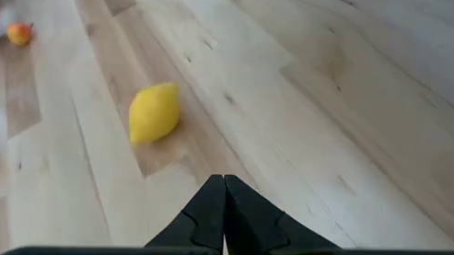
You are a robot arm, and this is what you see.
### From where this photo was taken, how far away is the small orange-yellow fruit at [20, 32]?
44.0 cm

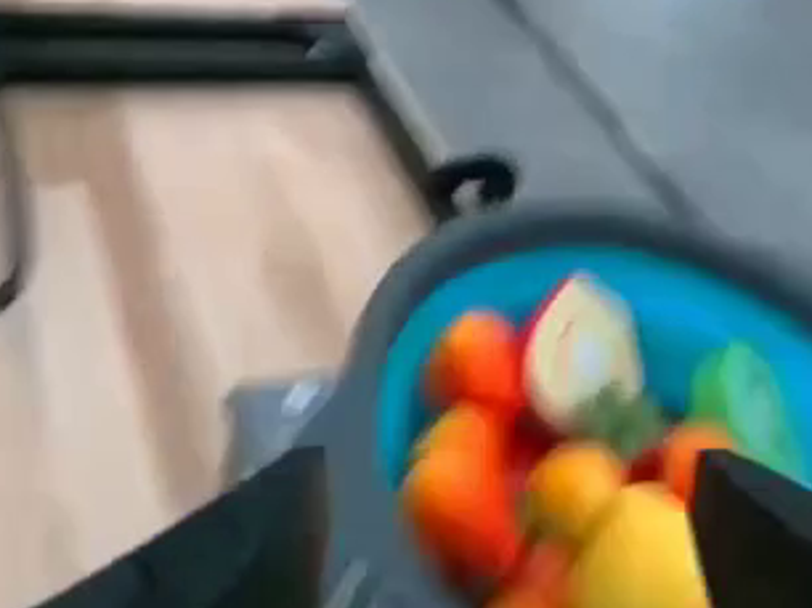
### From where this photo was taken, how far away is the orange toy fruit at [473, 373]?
25.7 cm

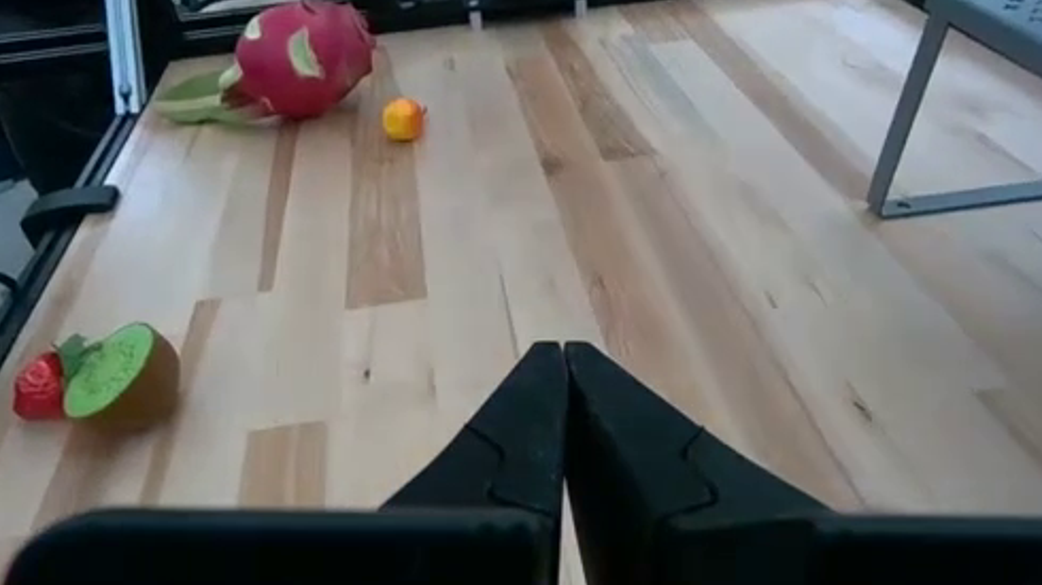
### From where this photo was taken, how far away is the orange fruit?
51.7 cm

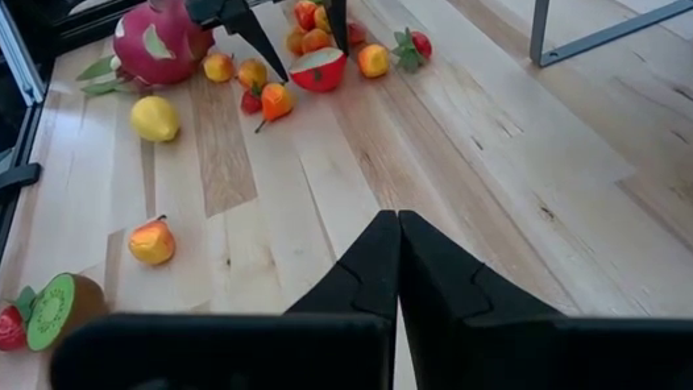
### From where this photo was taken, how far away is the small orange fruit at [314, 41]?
45.3 cm

